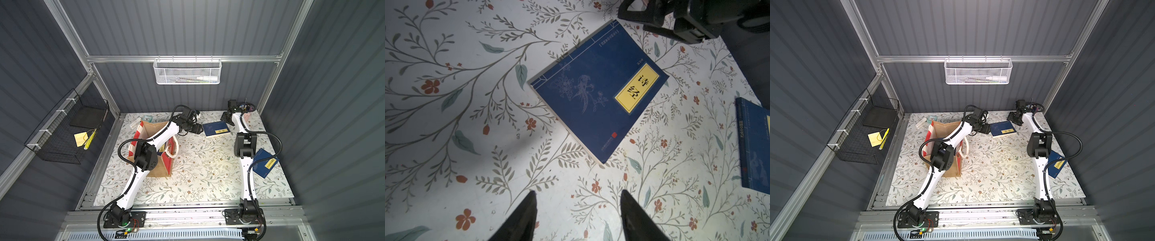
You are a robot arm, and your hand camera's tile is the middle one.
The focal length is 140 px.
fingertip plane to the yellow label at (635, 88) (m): 0.146
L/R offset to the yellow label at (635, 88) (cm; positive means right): 9.1
